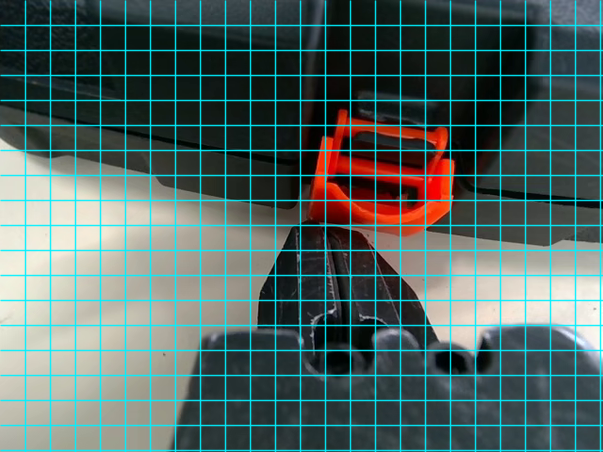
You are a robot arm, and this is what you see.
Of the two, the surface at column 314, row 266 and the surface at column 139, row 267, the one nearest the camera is the surface at column 314, row 266.
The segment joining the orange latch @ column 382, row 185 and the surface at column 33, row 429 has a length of 0.096 m.
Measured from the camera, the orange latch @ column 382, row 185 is 0.080 m away.
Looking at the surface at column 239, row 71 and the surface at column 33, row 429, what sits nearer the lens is the surface at column 239, row 71.
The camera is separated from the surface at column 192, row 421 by 0.042 m.
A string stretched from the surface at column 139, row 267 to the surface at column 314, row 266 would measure 0.058 m.
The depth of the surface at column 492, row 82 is 0.065 m.
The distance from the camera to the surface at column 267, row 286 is 0.072 m.
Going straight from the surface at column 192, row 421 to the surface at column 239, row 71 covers 0.052 m.
